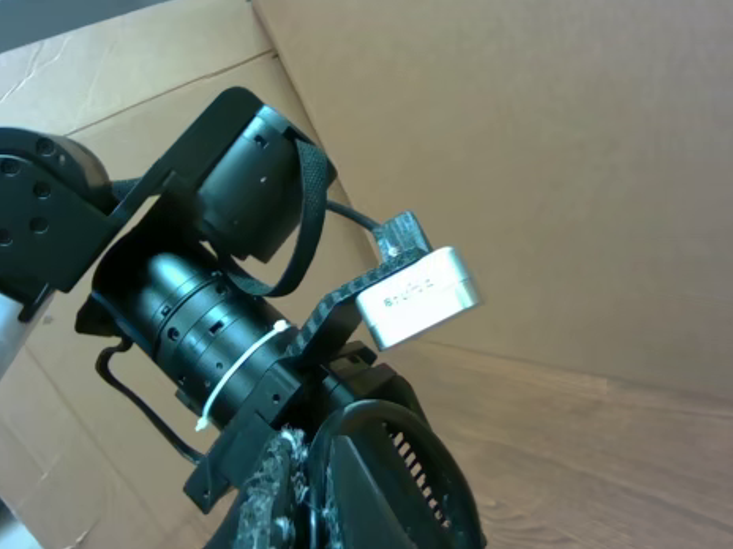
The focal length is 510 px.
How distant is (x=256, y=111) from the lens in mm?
226

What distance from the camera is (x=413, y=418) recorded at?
22.1 cm

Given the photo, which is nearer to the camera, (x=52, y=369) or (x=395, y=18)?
(x=395, y=18)

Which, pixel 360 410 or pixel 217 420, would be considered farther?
pixel 217 420

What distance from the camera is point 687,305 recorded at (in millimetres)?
624

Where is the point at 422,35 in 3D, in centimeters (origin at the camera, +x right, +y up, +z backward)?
(7.3, 31.8, -68.5)

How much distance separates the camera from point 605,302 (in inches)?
27.79

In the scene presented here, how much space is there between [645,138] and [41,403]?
913 millimetres

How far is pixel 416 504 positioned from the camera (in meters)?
0.181

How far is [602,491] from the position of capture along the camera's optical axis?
2.022ft

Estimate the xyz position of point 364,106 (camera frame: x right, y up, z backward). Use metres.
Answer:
(-0.006, 0.278, -0.846)

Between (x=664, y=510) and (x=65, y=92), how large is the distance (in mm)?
1027

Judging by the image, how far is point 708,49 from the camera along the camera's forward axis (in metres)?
0.475

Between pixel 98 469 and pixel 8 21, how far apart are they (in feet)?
12.787

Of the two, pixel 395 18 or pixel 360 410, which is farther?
pixel 395 18

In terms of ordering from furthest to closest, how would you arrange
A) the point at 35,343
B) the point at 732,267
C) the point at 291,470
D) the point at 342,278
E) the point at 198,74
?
the point at 342,278
the point at 198,74
the point at 35,343
the point at 732,267
the point at 291,470

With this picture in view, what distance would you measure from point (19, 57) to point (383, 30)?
0.588 meters

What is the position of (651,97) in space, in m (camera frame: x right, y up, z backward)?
(0.281, 0.176, -0.528)

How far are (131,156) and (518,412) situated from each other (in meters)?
0.778

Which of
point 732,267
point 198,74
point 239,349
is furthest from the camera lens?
point 198,74

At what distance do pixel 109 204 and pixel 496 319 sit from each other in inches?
29.87

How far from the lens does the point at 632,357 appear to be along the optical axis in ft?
2.377

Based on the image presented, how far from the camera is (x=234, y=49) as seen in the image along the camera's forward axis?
39.22 inches
